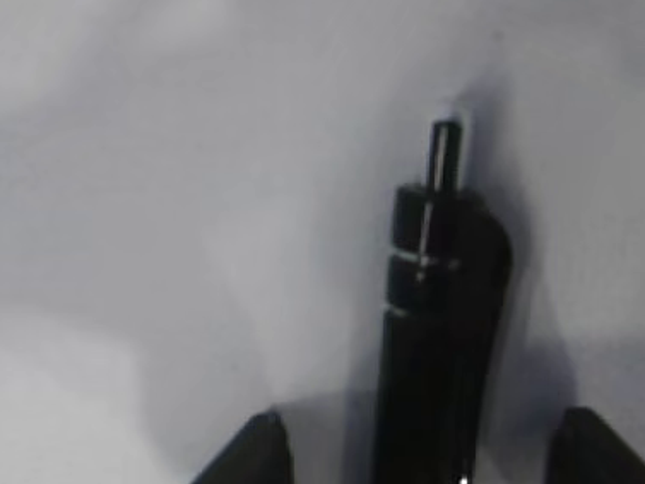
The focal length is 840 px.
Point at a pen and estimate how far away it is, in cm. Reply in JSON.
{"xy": [449, 267], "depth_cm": 10.3}
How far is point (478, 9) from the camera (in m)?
0.105
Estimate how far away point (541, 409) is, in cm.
11.8
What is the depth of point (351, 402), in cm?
11.7
